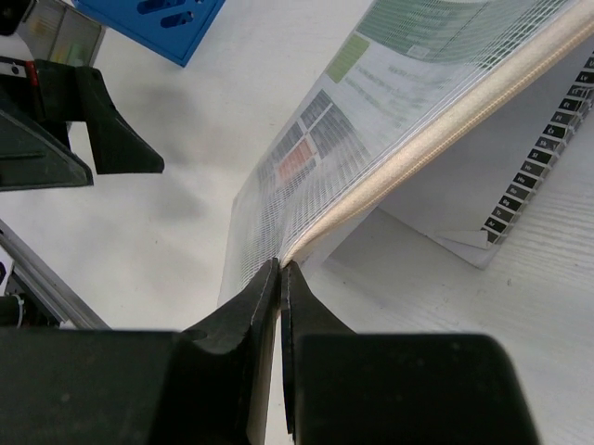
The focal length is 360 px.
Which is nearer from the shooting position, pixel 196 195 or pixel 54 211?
pixel 196 195

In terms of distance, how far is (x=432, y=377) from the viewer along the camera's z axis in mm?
32

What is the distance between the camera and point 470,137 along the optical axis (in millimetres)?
236

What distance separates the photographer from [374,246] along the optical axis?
27.8 centimetres

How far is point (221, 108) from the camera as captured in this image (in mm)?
396

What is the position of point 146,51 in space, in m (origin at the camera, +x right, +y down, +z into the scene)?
(-0.210, -0.245, 0.500)

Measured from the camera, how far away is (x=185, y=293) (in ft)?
1.30

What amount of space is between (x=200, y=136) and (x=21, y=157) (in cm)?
19.0

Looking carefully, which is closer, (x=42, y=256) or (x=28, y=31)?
(x=28, y=31)

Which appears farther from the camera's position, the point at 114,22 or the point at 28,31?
the point at 28,31

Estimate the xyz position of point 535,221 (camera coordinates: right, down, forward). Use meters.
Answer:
(0.146, -0.004, 0.221)

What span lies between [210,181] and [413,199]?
0.23 meters

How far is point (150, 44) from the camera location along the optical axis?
0.40 meters

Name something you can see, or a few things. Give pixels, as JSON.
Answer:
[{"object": "pouch", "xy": [371, 120]}]

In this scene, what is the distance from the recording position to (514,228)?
0.23m

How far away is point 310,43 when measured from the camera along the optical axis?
33.6 centimetres

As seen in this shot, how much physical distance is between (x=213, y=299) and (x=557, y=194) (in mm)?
300

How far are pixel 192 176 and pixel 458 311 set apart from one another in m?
0.30
